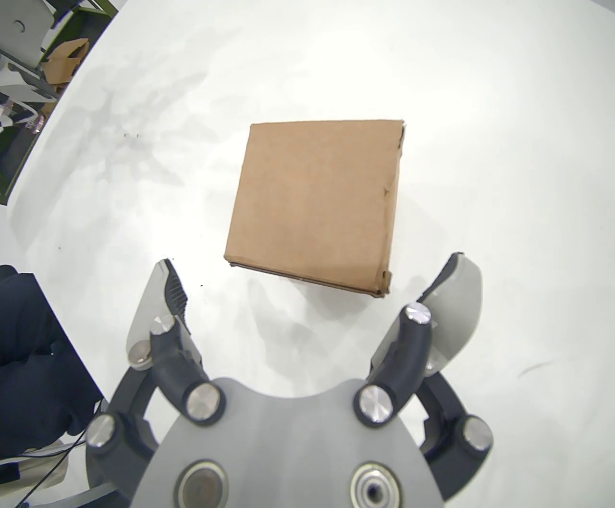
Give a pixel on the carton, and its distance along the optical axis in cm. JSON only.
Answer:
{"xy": [314, 203], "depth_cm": 11.5}

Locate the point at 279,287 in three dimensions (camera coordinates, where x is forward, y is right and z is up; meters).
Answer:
(0.197, -0.017, -0.037)

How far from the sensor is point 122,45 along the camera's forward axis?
30.0 cm

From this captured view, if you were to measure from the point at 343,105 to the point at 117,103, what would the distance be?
0.298 m

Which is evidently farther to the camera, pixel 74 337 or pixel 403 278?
pixel 74 337

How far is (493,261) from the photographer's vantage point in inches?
6.10

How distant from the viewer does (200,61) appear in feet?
0.828

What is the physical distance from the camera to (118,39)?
0.305 meters

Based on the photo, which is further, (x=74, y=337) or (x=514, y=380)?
(x=74, y=337)

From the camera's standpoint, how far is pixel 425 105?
0.179m

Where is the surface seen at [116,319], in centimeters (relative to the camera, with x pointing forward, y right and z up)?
(24.5, -20.1, -8.3)

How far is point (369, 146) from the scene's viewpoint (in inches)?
4.37

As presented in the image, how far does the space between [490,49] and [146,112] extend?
35.7 centimetres

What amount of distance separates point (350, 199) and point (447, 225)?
0.337ft

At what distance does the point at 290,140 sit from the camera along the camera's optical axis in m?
0.124

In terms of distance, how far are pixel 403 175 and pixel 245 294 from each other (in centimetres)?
16.7

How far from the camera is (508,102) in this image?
16.1cm

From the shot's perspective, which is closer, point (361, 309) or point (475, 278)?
point (475, 278)
